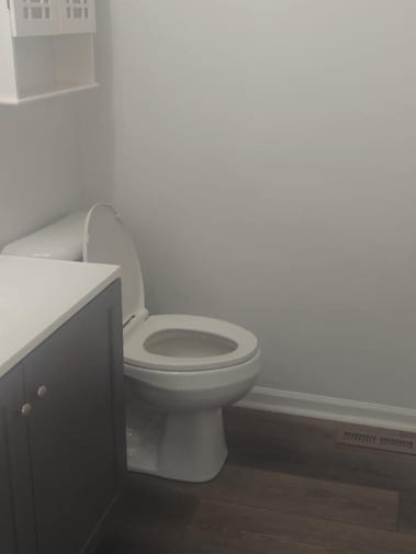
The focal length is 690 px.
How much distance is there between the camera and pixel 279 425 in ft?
8.92

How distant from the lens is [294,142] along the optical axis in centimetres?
241

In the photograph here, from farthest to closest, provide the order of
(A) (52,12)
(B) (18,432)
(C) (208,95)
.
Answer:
(C) (208,95)
(A) (52,12)
(B) (18,432)

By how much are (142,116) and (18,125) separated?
0.49 meters

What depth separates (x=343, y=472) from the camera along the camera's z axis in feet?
8.03

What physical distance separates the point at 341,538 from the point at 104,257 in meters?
1.17

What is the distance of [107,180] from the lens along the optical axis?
267cm

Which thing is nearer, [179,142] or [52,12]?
[52,12]

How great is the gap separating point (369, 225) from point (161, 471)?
3.66ft

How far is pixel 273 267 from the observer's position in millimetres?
2600

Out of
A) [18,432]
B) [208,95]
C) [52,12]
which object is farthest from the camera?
[208,95]

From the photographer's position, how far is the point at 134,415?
8.43ft

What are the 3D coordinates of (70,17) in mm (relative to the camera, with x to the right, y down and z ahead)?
(-429, -813, 2137)

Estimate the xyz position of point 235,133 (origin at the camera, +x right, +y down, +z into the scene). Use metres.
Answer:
(0.10, -0.52, 2.46)

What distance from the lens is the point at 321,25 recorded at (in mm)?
2238

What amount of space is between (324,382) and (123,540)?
960 millimetres

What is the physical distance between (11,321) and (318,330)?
1359 mm

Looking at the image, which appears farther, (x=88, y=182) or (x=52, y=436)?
(x=88, y=182)

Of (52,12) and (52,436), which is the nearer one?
(52,436)

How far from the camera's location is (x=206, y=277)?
2694mm

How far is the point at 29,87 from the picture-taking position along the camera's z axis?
2170 mm

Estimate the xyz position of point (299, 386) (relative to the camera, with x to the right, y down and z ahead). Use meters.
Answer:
(0.36, 0.43, 2.76)

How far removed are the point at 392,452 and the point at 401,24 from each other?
1512 mm
